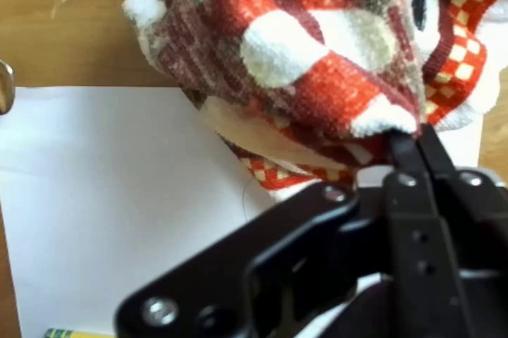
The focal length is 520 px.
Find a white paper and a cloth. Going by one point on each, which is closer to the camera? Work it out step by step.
White paper: pixel (128, 188), depth ≈ 30.8 cm
Cloth: pixel (333, 27), depth ≈ 16.8 cm
Depths: 16.8 < 30.8
Answer: cloth
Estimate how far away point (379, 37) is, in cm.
16.5
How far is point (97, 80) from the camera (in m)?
0.29
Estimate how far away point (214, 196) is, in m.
0.31
